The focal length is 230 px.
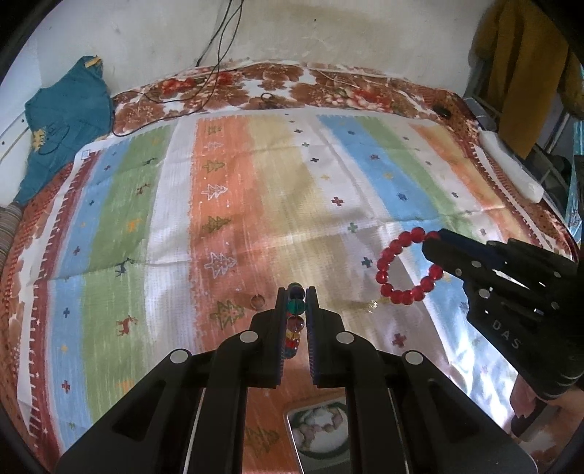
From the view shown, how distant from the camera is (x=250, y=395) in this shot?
188mm

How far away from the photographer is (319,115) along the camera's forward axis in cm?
54.6

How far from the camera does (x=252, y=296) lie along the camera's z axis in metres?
0.258

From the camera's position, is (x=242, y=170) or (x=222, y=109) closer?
(x=242, y=170)

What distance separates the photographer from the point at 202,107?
0.521m

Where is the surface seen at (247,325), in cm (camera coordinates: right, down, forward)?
(-5.4, 9.5, 23.5)

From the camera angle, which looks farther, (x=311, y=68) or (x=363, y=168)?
(x=311, y=68)

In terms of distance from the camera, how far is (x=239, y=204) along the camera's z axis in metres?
0.333

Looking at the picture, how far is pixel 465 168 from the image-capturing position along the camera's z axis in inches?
20.71

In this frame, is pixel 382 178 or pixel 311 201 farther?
pixel 382 178

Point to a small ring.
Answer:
(258, 301)

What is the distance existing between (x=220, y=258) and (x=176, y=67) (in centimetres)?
81.0

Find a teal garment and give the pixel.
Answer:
[69,117]

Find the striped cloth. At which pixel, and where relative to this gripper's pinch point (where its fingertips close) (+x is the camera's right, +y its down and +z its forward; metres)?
[256, 190], offset (-0.064, -0.116, 0.222)

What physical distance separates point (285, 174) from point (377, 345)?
303 mm

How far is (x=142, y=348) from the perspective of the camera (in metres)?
0.194

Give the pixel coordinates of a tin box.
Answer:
(318, 434)

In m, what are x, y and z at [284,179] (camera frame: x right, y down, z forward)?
(-0.019, -0.103, 0.372)

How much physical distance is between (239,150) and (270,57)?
1.853ft

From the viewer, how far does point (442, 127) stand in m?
0.649

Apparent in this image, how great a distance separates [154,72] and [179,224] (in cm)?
75.7

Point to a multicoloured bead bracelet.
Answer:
[296,306]
